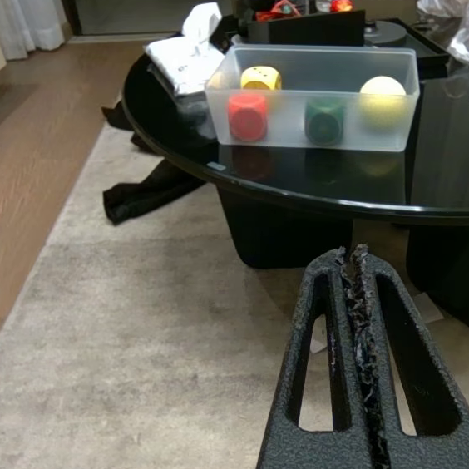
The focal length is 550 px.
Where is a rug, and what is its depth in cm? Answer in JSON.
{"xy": [97, 456], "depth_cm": 82.9}
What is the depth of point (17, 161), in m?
1.567
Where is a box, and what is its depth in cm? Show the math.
Location: (312, 115)
Edge pixels: (206, 95), (416, 100)
Apparent size = √((416 − 206)² + (100 − 95)²) = 210 px
Physical size ≈ 24.8 cm
Depth = focal length × physical size ÷ apparent size = 550 × 24.8 ÷ 210 = 65.0 cm
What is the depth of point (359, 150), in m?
0.681
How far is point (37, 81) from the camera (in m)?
2.060
